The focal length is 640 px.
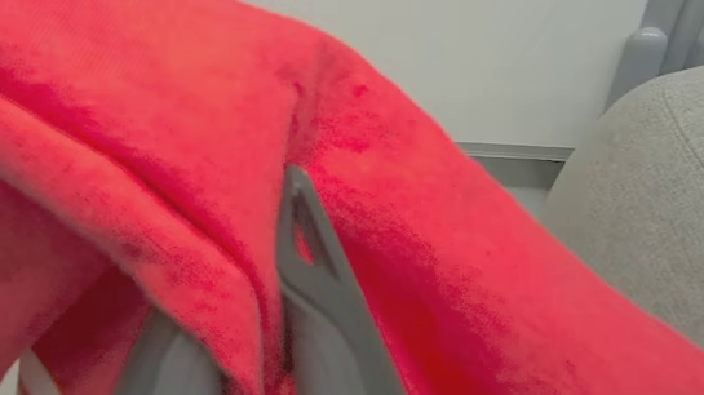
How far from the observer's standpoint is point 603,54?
713 millimetres

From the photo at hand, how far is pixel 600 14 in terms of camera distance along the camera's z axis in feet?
2.24

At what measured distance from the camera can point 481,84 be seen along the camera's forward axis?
0.74 m

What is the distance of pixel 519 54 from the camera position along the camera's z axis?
715mm

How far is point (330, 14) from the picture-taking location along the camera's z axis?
0.68m

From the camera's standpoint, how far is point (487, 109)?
2.499ft

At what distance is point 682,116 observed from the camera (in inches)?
16.07
